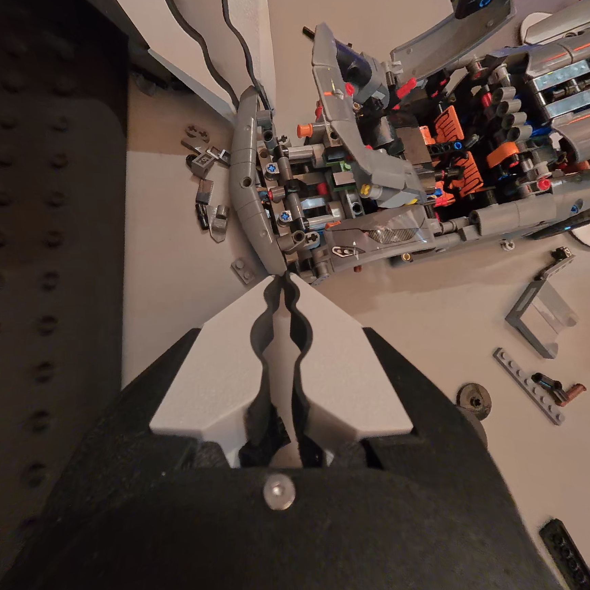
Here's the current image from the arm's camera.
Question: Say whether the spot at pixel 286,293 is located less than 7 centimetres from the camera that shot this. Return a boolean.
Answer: false

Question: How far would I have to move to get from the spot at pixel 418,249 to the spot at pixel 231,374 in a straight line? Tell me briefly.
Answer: Somewhere around 11.8 centimetres.

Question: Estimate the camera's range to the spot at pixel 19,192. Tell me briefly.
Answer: That's 13.3 centimetres.

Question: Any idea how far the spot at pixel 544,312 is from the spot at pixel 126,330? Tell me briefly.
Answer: My estimate is 27.7 centimetres.

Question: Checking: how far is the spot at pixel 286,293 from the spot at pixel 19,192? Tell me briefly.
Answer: Best guess: 14.4 centimetres.

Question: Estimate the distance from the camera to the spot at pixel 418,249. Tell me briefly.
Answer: Depth: 14.7 centimetres.

